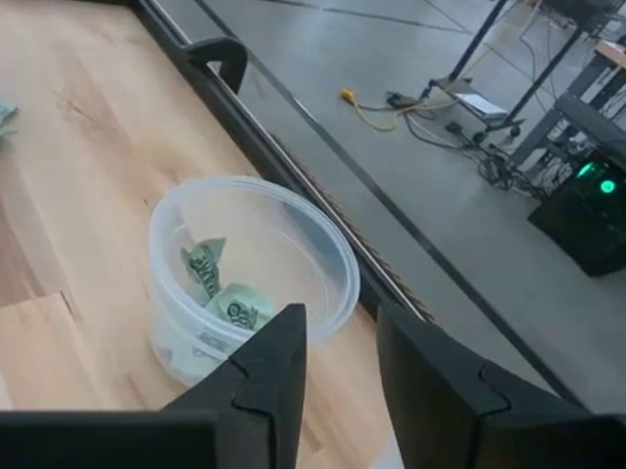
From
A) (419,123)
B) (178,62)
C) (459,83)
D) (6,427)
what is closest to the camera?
(6,427)

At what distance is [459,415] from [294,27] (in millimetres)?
3404

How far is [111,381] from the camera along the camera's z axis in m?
0.231

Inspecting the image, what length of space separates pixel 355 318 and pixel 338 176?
1782 mm

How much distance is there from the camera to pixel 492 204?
2.466m

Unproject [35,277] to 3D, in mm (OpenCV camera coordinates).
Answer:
(-159, 24, 253)

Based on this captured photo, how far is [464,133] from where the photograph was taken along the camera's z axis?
2.956 meters

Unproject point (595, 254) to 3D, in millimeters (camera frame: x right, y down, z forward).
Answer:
(1401, 101, 2273)

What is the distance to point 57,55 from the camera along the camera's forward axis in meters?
0.406

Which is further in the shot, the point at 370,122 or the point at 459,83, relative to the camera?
the point at 459,83

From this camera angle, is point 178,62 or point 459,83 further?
point 459,83

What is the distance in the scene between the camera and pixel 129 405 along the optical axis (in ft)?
0.743

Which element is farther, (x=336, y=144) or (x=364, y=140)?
(x=364, y=140)

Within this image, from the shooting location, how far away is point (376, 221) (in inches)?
77.26

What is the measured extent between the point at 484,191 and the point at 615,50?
903mm

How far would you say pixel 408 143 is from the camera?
2601 millimetres

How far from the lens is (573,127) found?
2538 millimetres

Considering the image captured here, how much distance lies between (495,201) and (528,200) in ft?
1.031

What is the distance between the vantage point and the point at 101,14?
0.487 m

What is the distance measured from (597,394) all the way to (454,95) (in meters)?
2.057

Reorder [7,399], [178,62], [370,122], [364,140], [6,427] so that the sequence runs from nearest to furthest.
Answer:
1. [6,427]
2. [7,399]
3. [178,62]
4. [364,140]
5. [370,122]

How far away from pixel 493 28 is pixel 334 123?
1.810m

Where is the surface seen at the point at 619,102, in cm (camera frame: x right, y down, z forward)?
(169.7, -73.0, 255.2)
